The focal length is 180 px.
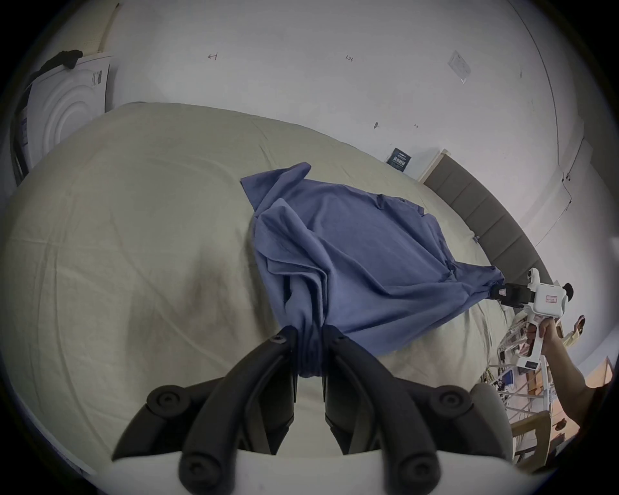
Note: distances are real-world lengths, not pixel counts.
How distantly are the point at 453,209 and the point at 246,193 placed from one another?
122.9 cm

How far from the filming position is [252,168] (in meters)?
0.331

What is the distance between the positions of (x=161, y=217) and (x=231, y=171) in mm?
160

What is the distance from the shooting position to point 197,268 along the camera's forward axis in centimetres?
17.0

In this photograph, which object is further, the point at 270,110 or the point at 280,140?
the point at 270,110

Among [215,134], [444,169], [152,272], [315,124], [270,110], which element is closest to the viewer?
[152,272]

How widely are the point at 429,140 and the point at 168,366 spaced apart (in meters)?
1.583

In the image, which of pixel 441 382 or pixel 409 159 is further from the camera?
pixel 409 159

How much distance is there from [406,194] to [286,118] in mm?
707

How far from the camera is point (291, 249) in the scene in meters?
0.191

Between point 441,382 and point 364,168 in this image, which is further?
point 364,168

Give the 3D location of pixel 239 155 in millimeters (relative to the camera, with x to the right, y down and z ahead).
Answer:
(-153, -203, 347)

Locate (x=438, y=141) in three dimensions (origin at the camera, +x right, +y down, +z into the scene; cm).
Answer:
(96.0, -79.2, 98.9)

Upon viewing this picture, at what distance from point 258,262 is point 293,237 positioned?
46 millimetres

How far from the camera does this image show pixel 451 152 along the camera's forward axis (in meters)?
1.054

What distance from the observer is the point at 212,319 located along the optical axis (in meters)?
0.147

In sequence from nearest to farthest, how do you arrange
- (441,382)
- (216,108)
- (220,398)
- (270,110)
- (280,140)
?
(220,398) < (441,382) < (280,140) < (216,108) < (270,110)

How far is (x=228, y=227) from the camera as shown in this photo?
21.9cm

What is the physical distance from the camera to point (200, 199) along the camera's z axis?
8.91 inches

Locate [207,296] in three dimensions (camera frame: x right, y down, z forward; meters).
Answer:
(-0.100, 0.047, 0.158)

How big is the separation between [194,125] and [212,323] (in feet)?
1.803

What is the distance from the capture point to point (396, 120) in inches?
34.36

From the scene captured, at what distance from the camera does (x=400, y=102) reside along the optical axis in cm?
78.0
